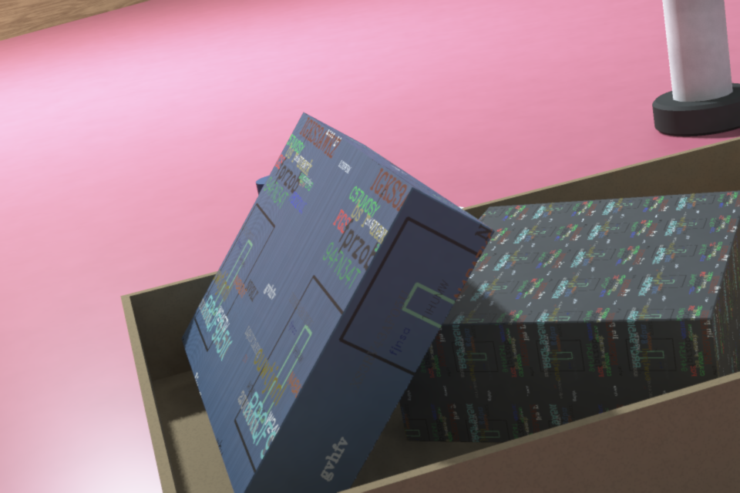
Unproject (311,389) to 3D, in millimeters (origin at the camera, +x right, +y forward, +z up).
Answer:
(-31, 637, -77)

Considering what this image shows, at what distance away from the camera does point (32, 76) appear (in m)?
3.083

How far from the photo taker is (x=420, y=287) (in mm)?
639

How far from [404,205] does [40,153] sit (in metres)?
1.485

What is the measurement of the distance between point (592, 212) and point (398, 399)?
11.10 inches

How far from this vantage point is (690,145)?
130.0 centimetres

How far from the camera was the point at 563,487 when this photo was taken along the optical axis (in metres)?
0.584

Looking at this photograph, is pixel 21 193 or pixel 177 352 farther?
pixel 21 193

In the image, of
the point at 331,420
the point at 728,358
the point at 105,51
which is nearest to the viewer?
the point at 331,420

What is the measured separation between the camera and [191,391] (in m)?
0.894

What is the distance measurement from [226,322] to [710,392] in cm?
35.1

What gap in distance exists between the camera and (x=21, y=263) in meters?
1.347

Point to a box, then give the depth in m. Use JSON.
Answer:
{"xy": [583, 316], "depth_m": 0.686}

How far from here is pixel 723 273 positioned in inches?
27.89

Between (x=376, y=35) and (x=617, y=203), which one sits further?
(x=376, y=35)

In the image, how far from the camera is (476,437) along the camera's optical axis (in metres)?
0.733

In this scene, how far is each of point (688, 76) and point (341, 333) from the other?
82.6 centimetres

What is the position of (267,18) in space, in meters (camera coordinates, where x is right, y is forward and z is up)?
(-0.290, 3.371, 0.646)
